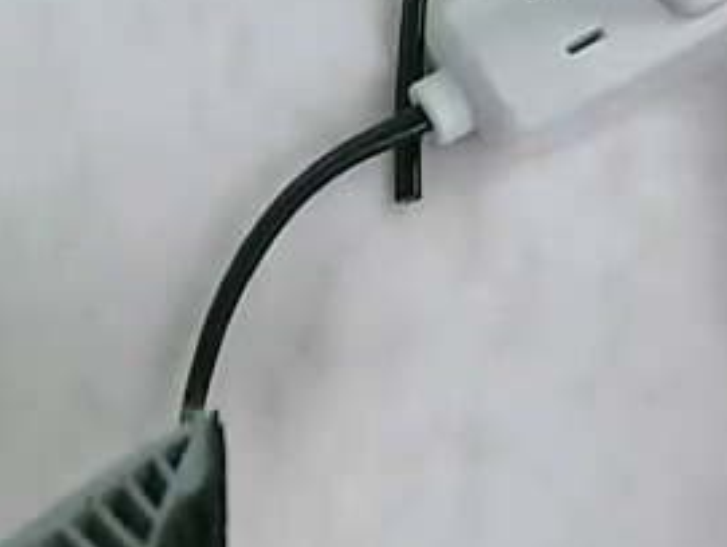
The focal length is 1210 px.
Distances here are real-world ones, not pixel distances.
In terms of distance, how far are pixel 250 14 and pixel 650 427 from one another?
0.322ft

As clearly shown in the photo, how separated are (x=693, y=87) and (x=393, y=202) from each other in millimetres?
55

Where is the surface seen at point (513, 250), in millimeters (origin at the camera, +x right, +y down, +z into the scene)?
(25, -4, 203)

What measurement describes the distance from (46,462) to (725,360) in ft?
0.36

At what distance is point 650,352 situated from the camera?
19.8 cm

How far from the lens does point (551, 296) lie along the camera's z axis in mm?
201

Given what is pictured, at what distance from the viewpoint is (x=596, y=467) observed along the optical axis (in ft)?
0.64

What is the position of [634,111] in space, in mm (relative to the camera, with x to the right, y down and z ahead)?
(46, -28, 209)

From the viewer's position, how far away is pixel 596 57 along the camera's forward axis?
0.624 ft

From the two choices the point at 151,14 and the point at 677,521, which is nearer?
the point at 677,521

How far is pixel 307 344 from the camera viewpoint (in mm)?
199

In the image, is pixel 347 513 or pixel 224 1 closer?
pixel 347 513

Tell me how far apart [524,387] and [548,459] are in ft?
0.04

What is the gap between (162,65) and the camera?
21.2cm

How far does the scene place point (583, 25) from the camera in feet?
0.63

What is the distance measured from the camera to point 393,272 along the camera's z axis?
0.20m

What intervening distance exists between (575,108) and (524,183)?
2.0 centimetres

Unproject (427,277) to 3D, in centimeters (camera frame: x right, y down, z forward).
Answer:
(1.1, 0.1, 20.2)

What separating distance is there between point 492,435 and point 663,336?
0.03m

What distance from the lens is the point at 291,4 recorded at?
0.21 meters
